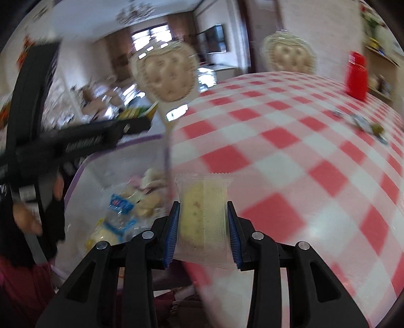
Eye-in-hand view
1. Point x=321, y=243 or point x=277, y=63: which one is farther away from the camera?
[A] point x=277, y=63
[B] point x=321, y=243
A
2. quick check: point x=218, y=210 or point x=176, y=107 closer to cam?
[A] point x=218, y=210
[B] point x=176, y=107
A
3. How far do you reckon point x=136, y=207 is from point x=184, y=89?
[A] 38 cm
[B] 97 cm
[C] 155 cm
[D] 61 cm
B
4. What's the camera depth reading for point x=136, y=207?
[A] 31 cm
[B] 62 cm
A
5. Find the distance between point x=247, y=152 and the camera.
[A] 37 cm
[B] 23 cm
B
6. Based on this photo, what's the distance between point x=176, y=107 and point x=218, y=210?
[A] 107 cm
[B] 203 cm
A
